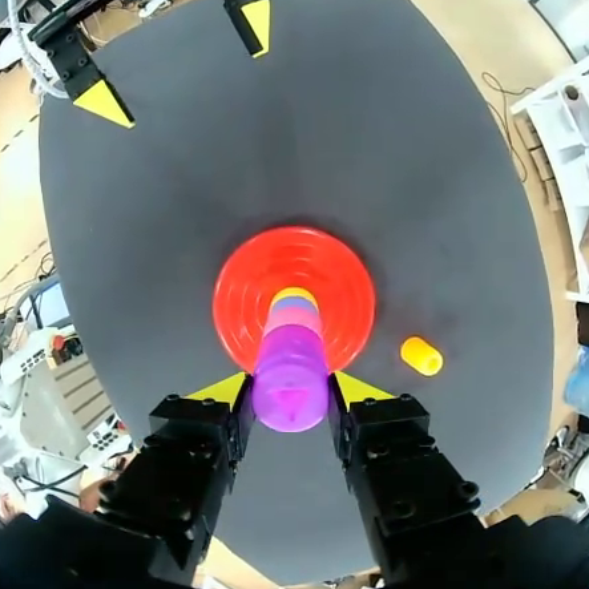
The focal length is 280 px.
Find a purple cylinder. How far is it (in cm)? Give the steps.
Location: (293, 372)
Edges: (255, 378), (327, 378)
Apparent size = 327 − 255 = 72 px
Physical size ≈ 2.9 cm
Depth = focal length × physical size ÷ apparent size = 280 × 2.9 ÷ 72 = 11.3 cm
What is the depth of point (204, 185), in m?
0.287
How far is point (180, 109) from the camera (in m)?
0.278
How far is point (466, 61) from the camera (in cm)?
91.8
